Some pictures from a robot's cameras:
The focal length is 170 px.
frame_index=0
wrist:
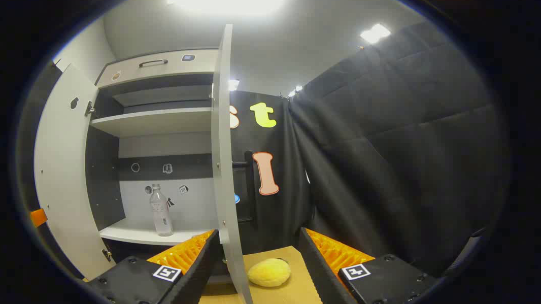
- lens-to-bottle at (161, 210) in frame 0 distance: 493mm
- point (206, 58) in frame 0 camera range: 453mm
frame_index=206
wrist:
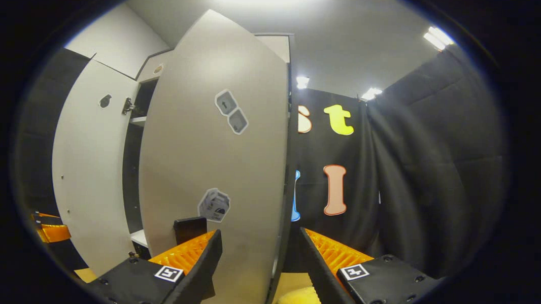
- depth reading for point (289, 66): 345mm
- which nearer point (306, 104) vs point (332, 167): point (332, 167)
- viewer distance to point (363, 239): 722mm
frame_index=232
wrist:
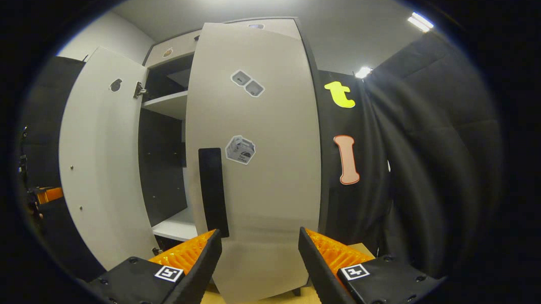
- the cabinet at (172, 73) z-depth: 451mm
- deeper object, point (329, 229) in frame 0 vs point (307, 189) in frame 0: point (307, 189) in frame 0
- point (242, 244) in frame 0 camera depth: 819mm
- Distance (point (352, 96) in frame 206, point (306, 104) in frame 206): 600mm
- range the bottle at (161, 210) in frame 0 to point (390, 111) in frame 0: 1144mm
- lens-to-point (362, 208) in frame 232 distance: 823mm
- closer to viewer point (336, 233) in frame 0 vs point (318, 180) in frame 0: point (336, 233) in frame 0
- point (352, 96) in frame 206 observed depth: 1258mm
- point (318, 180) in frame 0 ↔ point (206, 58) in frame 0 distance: 961mm
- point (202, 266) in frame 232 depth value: 75mm
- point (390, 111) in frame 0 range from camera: 615mm
